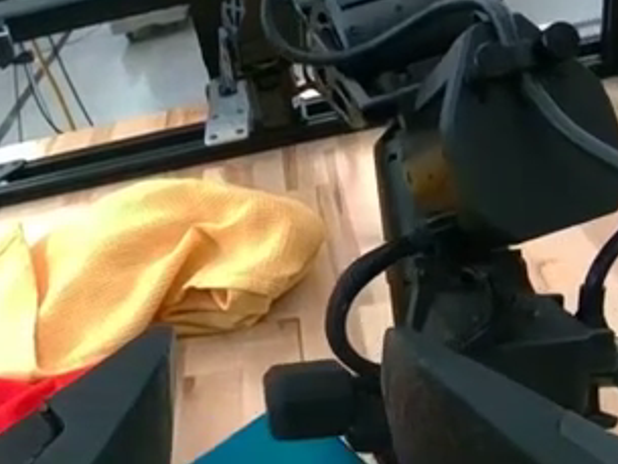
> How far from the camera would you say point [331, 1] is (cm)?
32.5 centimeters.
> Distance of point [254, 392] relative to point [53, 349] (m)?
0.170 meters.
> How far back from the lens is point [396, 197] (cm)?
30.4 centimeters.
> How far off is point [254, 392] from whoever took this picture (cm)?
54.4 centimeters.
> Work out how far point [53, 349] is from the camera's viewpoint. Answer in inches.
20.4 inches.
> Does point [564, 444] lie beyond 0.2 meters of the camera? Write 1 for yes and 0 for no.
0
